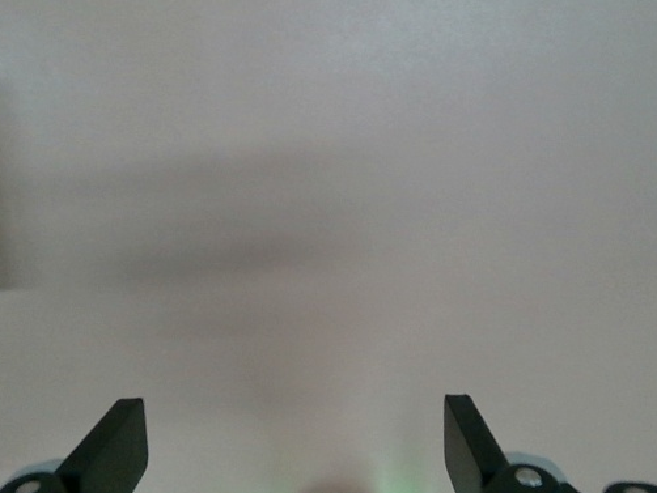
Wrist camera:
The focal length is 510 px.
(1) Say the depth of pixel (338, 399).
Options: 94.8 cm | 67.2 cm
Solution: 67.2 cm
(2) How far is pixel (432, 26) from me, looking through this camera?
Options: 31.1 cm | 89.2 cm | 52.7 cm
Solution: 52.7 cm
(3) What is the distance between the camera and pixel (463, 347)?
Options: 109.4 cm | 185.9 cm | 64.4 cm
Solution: 64.4 cm
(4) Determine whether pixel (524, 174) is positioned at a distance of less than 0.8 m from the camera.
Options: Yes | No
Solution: Yes
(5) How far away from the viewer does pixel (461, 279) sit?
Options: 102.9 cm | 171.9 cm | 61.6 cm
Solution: 61.6 cm
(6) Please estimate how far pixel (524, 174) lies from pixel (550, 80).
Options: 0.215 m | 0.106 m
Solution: 0.106 m
